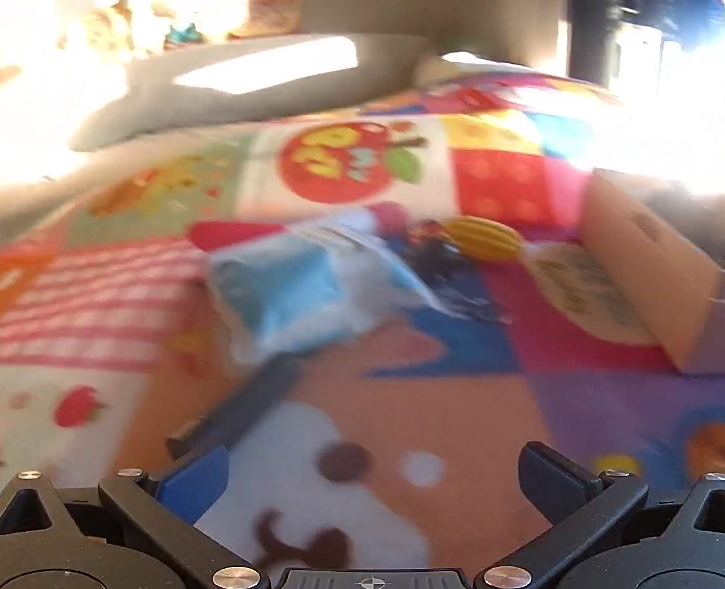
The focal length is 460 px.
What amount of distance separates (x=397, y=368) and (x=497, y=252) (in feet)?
0.439

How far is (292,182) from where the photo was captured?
41.5 cm

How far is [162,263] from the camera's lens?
0.332 m

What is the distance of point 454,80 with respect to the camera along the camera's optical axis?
0.706 meters

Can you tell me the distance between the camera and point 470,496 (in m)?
0.162

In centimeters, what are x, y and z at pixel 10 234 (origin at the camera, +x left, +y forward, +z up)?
(82.7, 84.4, 16.1)

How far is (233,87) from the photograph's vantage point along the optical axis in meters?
1.276

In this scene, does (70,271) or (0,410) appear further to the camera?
(70,271)

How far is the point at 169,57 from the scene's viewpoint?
4.075ft

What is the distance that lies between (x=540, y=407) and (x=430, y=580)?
6.47 inches

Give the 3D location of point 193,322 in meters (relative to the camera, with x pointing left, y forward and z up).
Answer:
(0.103, 0.265, -0.016)

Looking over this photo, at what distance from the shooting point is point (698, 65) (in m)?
2.188

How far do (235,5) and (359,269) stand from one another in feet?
4.993

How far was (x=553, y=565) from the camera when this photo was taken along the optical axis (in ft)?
0.193

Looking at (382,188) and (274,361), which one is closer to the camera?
(274,361)

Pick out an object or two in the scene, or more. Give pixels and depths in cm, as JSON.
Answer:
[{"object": "black cylinder", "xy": [246, 404], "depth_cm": 19.9}]

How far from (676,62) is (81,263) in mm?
3678
